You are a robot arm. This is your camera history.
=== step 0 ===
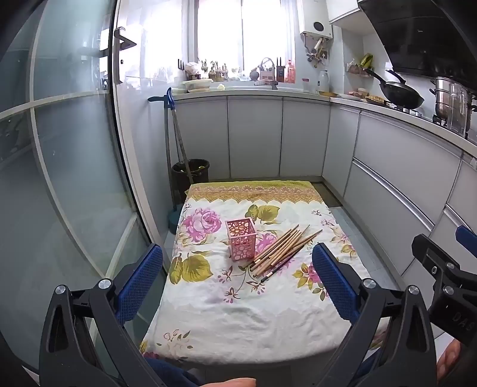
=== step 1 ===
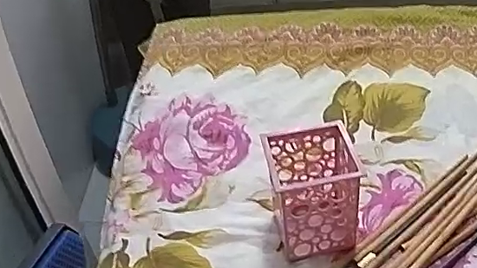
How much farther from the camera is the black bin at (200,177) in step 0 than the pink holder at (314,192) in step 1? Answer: 70.3 cm
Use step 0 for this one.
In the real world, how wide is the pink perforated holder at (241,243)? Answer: Approximately 7.3 cm
